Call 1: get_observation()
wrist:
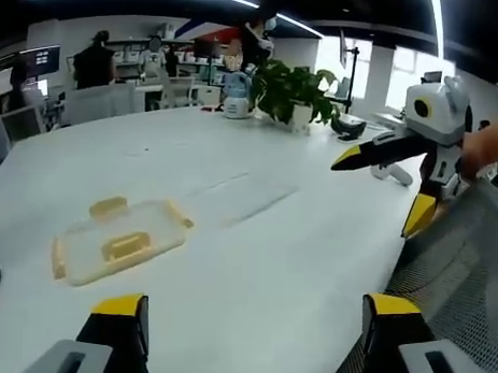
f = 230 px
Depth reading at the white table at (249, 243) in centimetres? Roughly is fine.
29 centimetres.
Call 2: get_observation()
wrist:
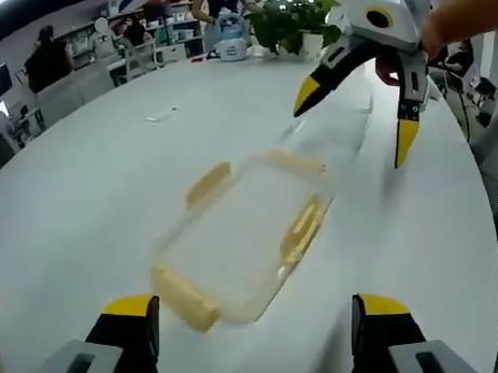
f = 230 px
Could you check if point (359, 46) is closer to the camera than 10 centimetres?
No.
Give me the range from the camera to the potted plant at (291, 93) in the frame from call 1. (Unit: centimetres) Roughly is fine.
78 centimetres.
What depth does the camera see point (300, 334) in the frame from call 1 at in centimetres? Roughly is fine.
18 centimetres.
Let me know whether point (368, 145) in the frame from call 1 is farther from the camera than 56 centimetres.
No.
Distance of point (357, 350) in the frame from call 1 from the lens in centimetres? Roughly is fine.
16 centimetres.
